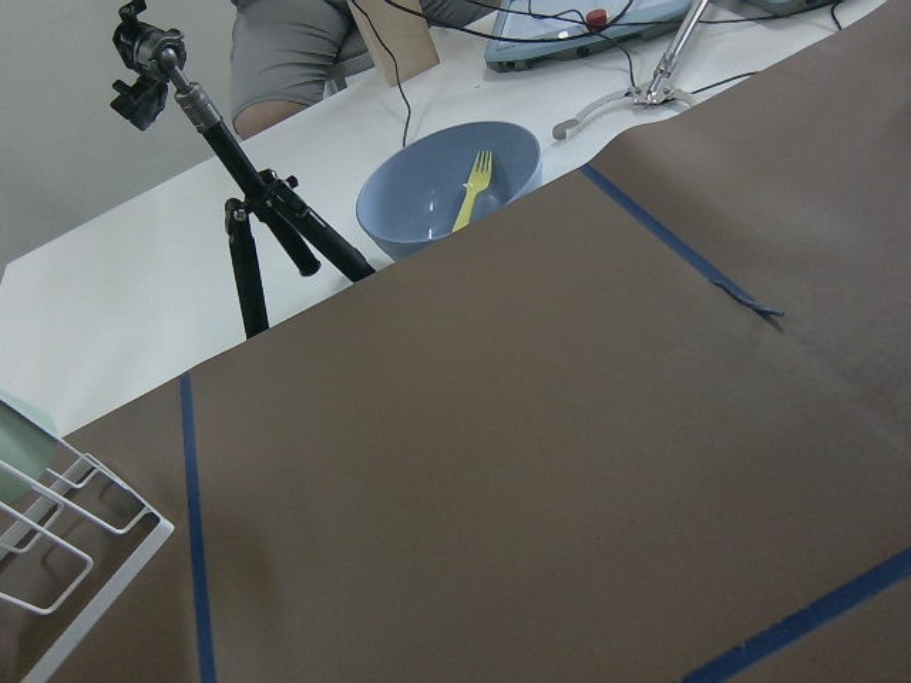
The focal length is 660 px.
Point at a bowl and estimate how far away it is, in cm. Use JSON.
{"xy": [409, 202], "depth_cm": 72.0}
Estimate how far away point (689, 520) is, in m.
0.352
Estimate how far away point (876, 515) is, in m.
0.323
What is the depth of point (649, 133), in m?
0.584
